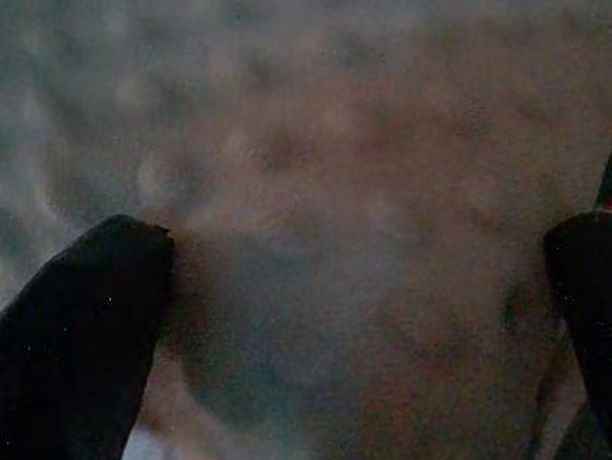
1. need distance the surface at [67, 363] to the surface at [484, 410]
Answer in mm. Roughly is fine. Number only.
60
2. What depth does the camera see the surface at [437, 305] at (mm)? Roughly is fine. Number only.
92
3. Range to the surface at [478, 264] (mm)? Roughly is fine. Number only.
93
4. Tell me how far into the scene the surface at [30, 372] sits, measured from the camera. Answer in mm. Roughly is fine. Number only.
62
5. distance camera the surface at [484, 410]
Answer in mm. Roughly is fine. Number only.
88
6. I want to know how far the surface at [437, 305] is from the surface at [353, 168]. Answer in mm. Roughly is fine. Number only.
26
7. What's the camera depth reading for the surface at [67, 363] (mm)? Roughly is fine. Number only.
67
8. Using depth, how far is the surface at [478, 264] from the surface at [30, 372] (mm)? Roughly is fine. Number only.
66
